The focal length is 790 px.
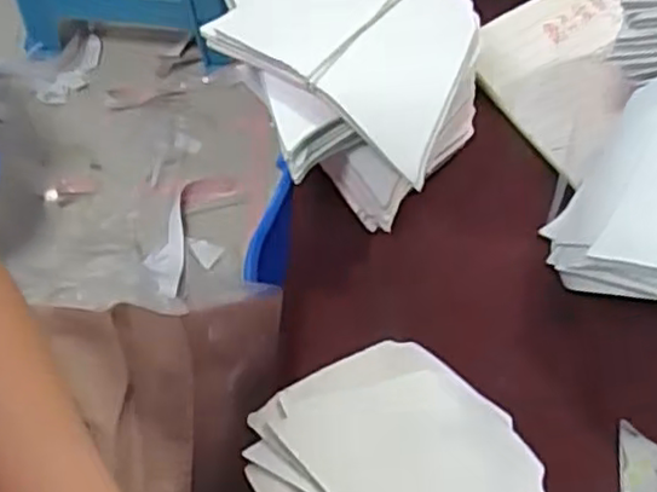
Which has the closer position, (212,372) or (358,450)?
(358,450)

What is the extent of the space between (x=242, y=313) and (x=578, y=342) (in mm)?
229

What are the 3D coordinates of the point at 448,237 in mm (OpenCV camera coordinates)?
(64, -4, 416)

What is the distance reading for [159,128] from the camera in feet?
4.056

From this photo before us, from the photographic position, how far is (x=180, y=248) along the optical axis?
3.908 feet

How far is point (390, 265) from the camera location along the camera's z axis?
1.365 ft

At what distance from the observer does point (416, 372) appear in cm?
38.5

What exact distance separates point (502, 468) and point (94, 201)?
937mm

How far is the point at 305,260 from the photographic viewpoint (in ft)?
1.377

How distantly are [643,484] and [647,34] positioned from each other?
0.211m

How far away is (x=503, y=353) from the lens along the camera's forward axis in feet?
1.289

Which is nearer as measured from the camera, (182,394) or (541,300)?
(541,300)

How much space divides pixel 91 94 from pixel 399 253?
97.0 centimetres

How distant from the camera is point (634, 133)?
0.390 m

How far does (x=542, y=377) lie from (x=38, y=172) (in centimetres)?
101.4

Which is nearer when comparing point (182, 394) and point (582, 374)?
point (582, 374)

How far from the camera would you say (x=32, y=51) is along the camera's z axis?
52.45 inches

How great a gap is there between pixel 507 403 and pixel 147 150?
37.05 inches

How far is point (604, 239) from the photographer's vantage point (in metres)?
0.368

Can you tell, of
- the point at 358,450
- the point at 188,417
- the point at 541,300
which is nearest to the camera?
the point at 358,450

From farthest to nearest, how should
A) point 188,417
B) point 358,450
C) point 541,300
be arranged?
point 188,417 > point 541,300 > point 358,450

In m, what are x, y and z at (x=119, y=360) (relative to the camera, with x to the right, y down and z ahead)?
(-0.125, 0.070, 0.471)

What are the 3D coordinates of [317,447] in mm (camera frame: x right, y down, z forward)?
(-5, 96, 367)
